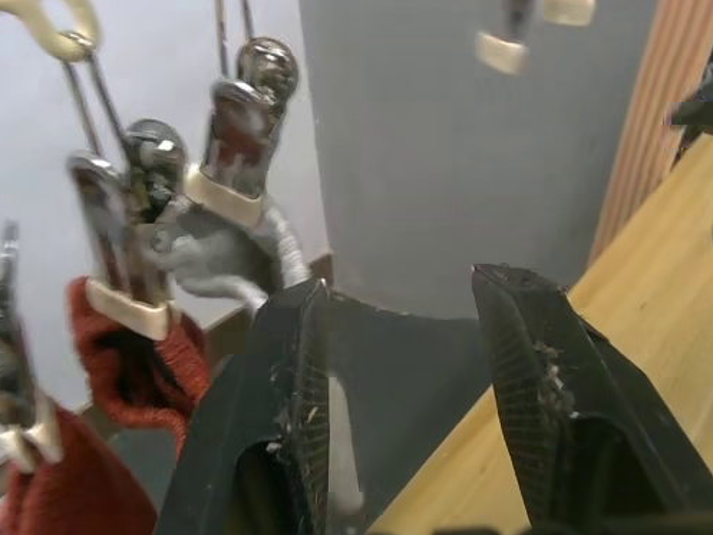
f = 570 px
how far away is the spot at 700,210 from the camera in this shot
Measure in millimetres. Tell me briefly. Estimated at 441 mm.
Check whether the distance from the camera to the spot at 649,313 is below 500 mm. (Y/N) Y
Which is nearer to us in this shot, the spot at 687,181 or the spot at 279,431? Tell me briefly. The spot at 279,431, by the look of it.
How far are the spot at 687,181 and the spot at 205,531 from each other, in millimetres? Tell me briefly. Estimated: 522 mm.
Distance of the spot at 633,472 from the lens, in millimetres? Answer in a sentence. I'd say 62 mm.
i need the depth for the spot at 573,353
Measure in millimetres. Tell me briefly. Somewhere near 71 mm.
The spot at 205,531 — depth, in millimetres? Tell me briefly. 61 mm from the camera.
